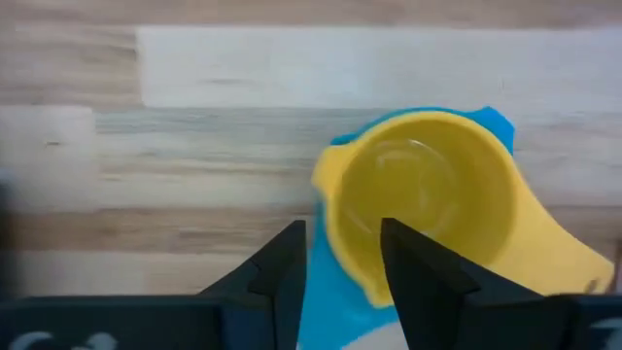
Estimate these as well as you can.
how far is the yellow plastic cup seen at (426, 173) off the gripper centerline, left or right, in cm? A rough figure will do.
right 5 cm
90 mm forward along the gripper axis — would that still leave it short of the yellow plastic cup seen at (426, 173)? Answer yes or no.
no
